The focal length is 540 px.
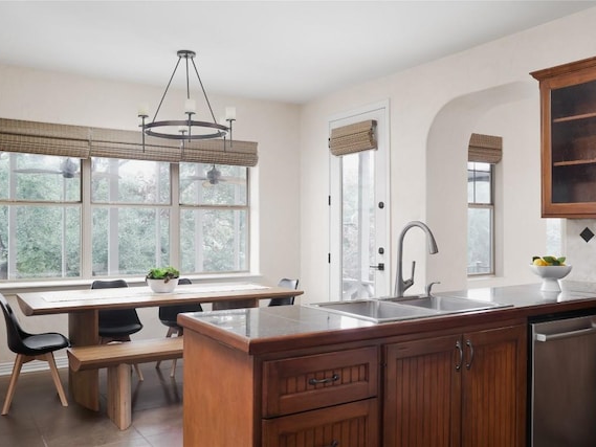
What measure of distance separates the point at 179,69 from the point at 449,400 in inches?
153

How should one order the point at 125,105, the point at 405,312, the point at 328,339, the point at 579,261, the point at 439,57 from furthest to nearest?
the point at 125,105
the point at 439,57
the point at 579,261
the point at 405,312
the point at 328,339

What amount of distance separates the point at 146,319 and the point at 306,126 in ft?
9.20

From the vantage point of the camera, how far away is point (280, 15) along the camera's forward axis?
3.68 meters

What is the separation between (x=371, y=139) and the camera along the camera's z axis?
520 centimetres

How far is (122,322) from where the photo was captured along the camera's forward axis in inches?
189

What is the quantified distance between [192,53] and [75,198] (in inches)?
76.2

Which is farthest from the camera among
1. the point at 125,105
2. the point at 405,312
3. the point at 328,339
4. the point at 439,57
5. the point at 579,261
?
the point at 125,105

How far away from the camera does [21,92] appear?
4944mm

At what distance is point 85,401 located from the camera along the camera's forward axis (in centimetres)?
395

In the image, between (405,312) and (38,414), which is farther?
(38,414)

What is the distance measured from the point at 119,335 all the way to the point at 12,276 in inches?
51.2

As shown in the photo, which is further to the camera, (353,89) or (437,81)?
(353,89)

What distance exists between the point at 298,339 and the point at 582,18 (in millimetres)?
3079

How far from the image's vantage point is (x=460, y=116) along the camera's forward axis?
4777 mm

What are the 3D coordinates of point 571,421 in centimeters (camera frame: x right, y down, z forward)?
(138, 100, 272)

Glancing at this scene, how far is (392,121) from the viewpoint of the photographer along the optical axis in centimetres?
507

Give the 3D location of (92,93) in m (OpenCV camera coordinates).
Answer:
(-1.98, -1.25, 5.26)

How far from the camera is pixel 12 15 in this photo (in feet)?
12.2

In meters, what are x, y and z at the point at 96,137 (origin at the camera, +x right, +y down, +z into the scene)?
(-1.93, -0.83, 5.24)

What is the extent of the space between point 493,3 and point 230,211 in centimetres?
364

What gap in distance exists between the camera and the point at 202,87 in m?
5.37

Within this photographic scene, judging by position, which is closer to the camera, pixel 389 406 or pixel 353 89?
pixel 389 406
